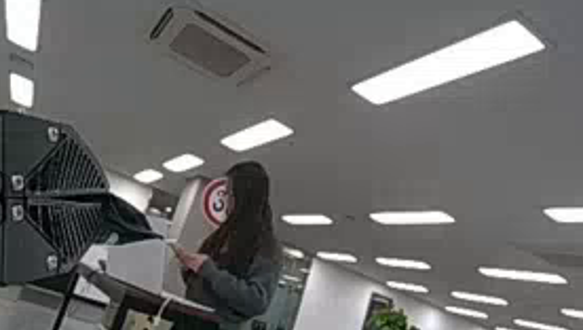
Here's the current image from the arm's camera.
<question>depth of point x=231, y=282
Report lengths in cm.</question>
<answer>162 cm</answer>
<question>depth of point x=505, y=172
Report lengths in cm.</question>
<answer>386 cm</answer>
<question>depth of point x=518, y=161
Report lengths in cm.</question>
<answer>364 cm</answer>
